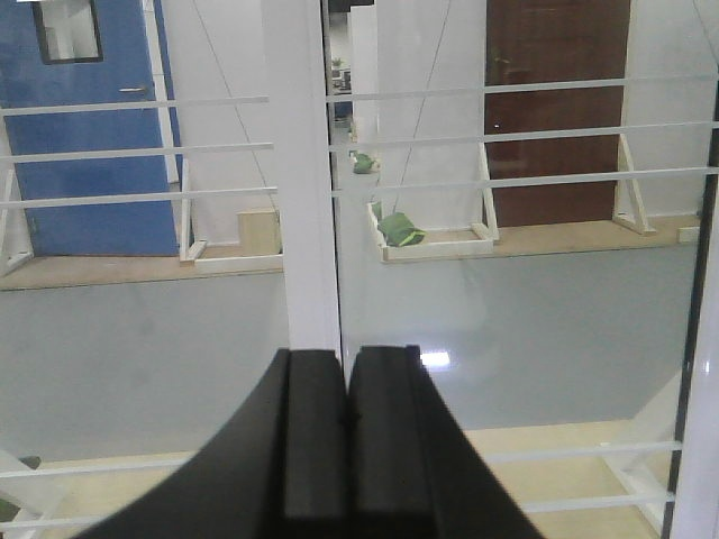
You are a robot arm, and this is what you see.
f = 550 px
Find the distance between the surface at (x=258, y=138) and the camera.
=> Approx. 32.1 inches
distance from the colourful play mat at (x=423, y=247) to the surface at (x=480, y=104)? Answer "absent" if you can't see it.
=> absent
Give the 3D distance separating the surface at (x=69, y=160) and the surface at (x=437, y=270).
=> Approx. 23.0 inches
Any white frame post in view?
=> Yes
